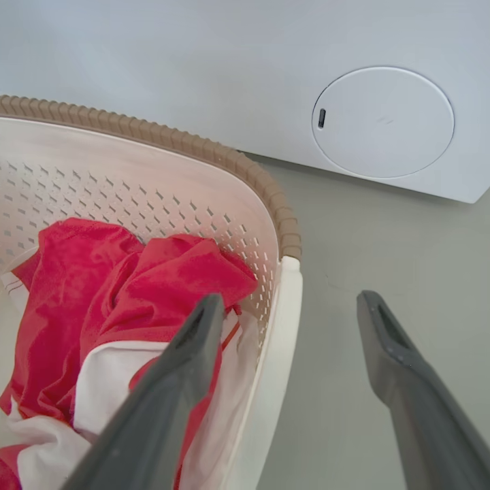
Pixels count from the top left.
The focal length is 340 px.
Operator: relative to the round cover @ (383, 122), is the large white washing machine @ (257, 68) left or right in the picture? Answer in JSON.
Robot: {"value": "left"}
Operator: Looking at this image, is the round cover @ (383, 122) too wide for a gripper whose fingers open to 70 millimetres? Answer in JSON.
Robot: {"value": true}
